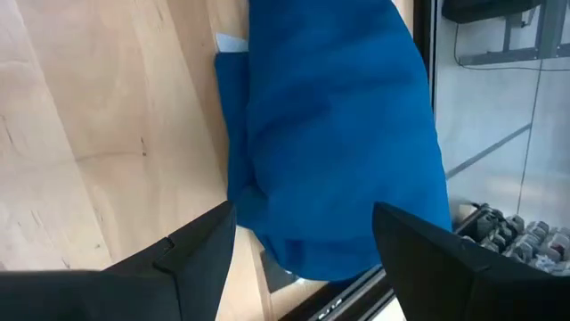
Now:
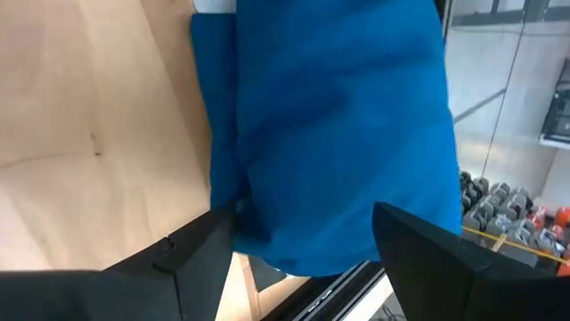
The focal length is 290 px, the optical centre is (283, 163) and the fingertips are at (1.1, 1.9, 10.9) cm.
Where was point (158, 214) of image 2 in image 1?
[187, 204]
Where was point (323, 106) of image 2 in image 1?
[314, 113]
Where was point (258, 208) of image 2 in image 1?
[263, 193]
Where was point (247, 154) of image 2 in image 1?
[253, 148]
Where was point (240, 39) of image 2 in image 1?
[251, 69]
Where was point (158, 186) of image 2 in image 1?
[187, 183]
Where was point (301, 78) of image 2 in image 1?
[297, 93]
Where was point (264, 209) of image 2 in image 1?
[268, 192]
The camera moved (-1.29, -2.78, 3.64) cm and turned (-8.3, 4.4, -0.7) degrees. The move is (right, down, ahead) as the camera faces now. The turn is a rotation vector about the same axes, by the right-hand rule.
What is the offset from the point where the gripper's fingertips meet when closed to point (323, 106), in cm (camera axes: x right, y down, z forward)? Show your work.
In image 1: (314, 113)
Lens distortion: small
Without the rotation = (314, 113) rotated by (8.3, -4.4, 0.7) degrees = (293, 69)
Shift in y = 69 - 106 = -37 px
Pixels from centre = 69 - 163 = -94 px
Depth = (focal length · move down - pixels from centre · move ahead) / shift = (290 · (-2.78) - (-94) · 3.64) / (-37) = (-806.2 - (-342.16)) / (-37) = -464.04 / (-37) = 12.5 cm
Right of the camera = (x - centre x) · depth / focal length = (323 - 283) · 12.5 / 290 = 1.7 cm
Down from the camera = (y - centre y) · depth / focal length = (106 - 163) · 12.5 / 290 = -2.5 cm
Offset = (right, down, depth) - fingertips = (1.7, -2.5, 12.5) - (1.1, 1.9, 10.9) = (0.6, -4.4, 1.6) cm
Would closing now pinch that exact spot? no
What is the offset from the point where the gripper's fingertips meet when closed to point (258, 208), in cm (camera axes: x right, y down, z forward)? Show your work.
In image 1: (263, 193)
Lens distortion: small
Without the rotation = (263, 193) rotated by (8.3, -4.4, 0.7) degrees = (240, 151)
Shift in y = 151 - 208 = -57 px
Pixels from centre = 151 - 163 = -12 px
Depth = (focal length · move down - pixels from centre · move ahead) / shift = (290 · (-2.78) - (-12) · 3.64) / (-57) = (-806.2 - (-43.68)) / (-57) = -762.52 / (-57) = 13.4 cm
Right of the camera = (x - centre x) · depth / focal length = (258 - 283) · 13.4 / 290 = -1.2 cm
Down from the camera = (y - centre y) · depth / focal length = (208 - 163) · 13.4 / 290 = 2.1 cm
Offset = (right, down, depth) - fingertips = (-1.2, 2.1, 13.4) - (1.1, 1.9, 10.9) = (-2.3, 0.2, 2.5) cm
Would closing now pinch that exact spot? no
